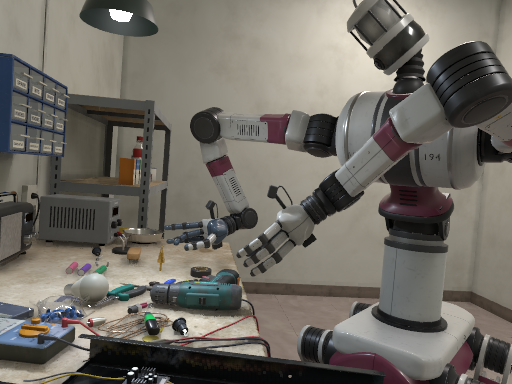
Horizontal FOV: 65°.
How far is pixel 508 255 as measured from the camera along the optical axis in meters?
2.985

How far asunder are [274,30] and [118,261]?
237.9 cm

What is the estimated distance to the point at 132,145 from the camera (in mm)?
2956

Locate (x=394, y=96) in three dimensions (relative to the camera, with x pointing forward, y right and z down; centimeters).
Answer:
(93.1, 31.8, -21.9)

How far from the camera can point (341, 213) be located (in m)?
3.183

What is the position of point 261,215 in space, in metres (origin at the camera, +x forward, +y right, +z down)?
(3.104, 0.042, 0.180)

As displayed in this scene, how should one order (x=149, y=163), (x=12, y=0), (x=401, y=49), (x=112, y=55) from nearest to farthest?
(x=401, y=49) < (x=12, y=0) < (x=149, y=163) < (x=112, y=55)

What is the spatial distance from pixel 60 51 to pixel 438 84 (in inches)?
64.34

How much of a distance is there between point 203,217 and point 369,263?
4.487ft

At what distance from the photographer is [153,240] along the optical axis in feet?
4.897

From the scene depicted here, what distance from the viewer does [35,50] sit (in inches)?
58.34

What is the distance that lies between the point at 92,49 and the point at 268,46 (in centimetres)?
133.9

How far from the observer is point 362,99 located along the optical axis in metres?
0.989

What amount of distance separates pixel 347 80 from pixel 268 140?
2203mm

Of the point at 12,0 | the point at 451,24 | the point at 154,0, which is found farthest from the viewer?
the point at 451,24

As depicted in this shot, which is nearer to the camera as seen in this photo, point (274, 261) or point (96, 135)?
point (274, 261)

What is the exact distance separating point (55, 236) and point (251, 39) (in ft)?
7.157

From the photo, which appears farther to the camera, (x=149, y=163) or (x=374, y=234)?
(x=374, y=234)

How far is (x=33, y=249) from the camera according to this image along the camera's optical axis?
4.190 feet

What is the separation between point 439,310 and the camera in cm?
106.3

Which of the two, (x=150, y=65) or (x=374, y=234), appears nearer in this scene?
(x=150, y=65)

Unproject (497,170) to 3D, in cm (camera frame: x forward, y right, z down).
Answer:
(315.9, 188.2, -16.8)

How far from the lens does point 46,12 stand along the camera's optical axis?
153.5 cm
